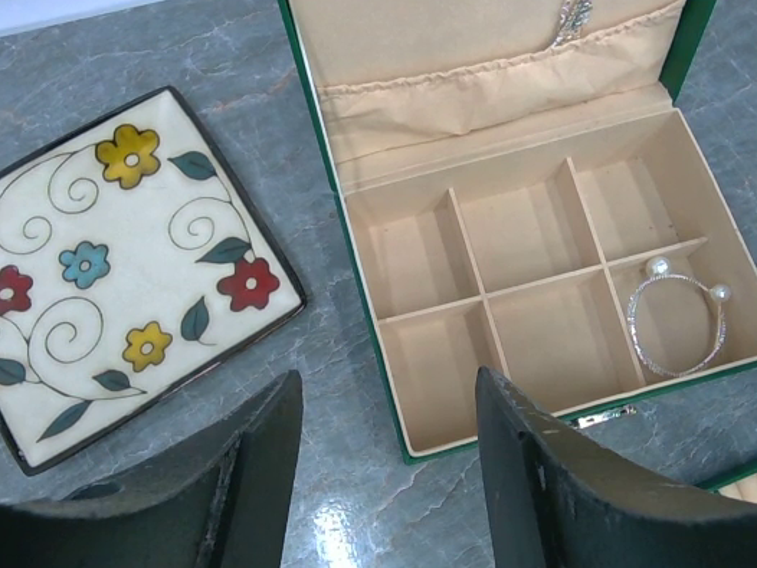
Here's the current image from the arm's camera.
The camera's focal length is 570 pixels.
Prompt: If this image were split down the middle into two tiles, which tile would hold the flowered tile at x=112, y=265, left or right?
Response: left

Prompt: If a hook dragged the flowered tile at x=112, y=265 horizontally until it reached the nearer side edge of the picture, would it move right or left?
Response: left

